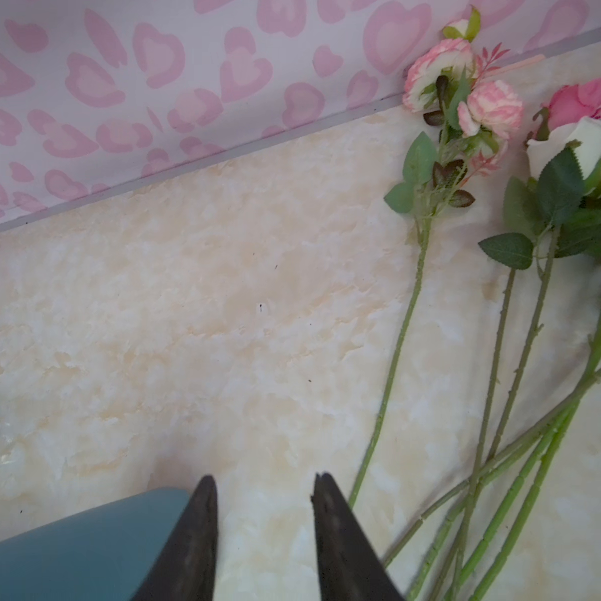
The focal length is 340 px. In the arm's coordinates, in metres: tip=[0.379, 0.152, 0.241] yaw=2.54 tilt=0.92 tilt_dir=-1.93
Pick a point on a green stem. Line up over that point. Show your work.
Green stem: at (427, 222)
Where the gripper would land: (337, 470)
Offset right in the image: about 0.112 m
Offset up in the image: about 0.211 m
Image right, in the arm's axes = (cos(yaw), sin(yaw)) = (cos(2.54), sin(2.54)) = (-0.824, 0.566)
Image up, in the arm's axes = (-sin(yaw), cos(yaw)) = (-0.566, -0.824)
Move = offset right * image right + offset up * image up = 0.112 * (-0.824, 0.566) + 0.211 * (-0.566, -0.824) = (-0.212, -0.110) m
Target = tip + move = (0.379, 0.152) + (-0.212, -0.110) = (0.167, 0.042) m
Length of the move = sqrt((-0.212)^2 + (-0.110)^2) = 0.239 m
Lined up before moving (within 0.02 m)? 0.239 >= 0.02, so no
